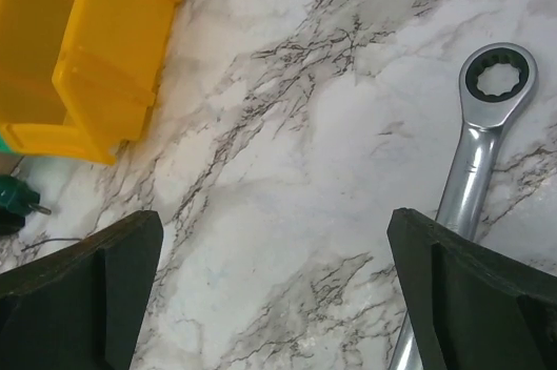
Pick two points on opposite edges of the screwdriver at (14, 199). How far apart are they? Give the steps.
Actual span ≈ 3.0 cm
Edges: (11, 211), (21, 181)
Apparent span = √((21 − 11)² + (211 − 181)²) = 32 px
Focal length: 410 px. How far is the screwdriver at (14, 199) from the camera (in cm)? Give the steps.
Depth = focal length × actual span / apparent span = 410 × 3.0 / 32 = 38.4 cm
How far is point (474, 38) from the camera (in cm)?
20.4
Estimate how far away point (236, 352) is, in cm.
24.5
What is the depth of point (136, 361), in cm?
28.7
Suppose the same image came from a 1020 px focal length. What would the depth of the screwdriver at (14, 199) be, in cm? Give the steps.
Depth = focal length × actual span / apparent span = 1020 × 3.0 / 32 = 95.6 cm
